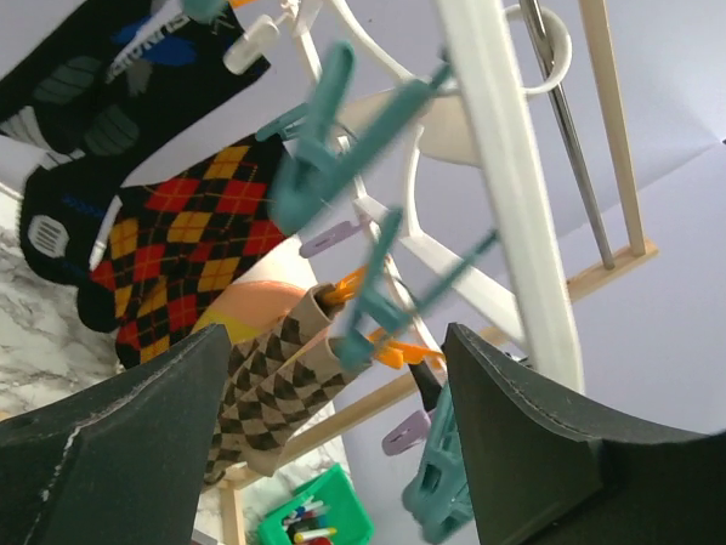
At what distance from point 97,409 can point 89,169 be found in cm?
42.0

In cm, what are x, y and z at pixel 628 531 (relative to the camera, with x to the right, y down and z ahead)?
(3.1, 3.1, 5.6)

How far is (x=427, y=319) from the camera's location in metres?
1.074

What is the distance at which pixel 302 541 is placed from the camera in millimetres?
665

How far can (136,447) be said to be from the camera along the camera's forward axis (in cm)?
8.6

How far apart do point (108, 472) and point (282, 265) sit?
503 millimetres

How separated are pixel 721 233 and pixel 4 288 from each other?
3.494 feet

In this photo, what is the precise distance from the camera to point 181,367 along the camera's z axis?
0.107 meters

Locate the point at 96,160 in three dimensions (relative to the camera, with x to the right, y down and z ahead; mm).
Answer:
(-240, -100, 422)

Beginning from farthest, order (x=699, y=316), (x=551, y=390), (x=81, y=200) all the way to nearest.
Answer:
(x=699, y=316)
(x=81, y=200)
(x=551, y=390)

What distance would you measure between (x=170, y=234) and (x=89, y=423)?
41.6 cm

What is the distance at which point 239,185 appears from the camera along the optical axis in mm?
429

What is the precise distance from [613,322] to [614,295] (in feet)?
0.171

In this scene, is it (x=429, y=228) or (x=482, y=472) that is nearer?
(x=482, y=472)

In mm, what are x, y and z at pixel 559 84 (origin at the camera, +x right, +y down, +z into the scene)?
(134, -129, 324)

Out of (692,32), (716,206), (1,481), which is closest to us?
(1,481)

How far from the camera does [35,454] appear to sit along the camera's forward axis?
5.9cm

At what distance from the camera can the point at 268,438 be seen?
0.451 m

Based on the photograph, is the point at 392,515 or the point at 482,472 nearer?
the point at 482,472

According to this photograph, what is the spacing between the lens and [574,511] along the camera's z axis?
0.206ft

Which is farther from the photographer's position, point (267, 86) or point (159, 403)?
point (267, 86)

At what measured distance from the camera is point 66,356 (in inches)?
21.33

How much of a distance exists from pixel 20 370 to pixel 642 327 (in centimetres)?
90.3
